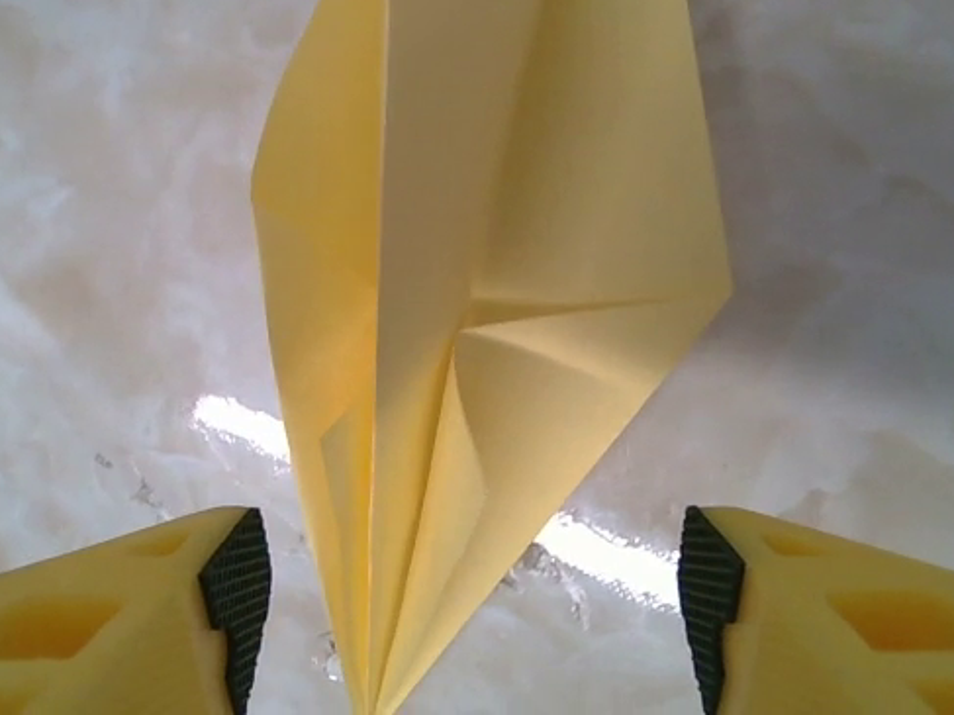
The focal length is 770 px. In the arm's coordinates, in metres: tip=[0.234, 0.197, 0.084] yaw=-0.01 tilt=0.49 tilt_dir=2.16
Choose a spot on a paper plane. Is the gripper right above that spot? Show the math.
Paper plane: pixel (500, 206)
Going straight down, the gripper lands at: (567, 409)
Error right in the image ≈ -0.014 m
Error up in the image ≈ 0.042 m
Image right, in the arm's axes = (cos(yaw), sin(yaw)) = (cos(-0.01), sin(-0.01)) = (1.000, -0.010)
Image up, in the arm's axes = (-sin(yaw), cos(yaw)) = (0.010, 1.000)
Move = error right × image right + error up × image up = -0.014 × (1.000, -0.010) + 0.042 × (0.010, 1.000) = (-0.014, 0.042) m
New position = tip + move = (0.234, 0.197) + (-0.014, 0.042) = (0.220, 0.239) m
Distance to move = √((-0.014)² + 0.042²) = 0.044 m
Lined up (within 0.02 m)? 0.044 ≥ 0.02, so no
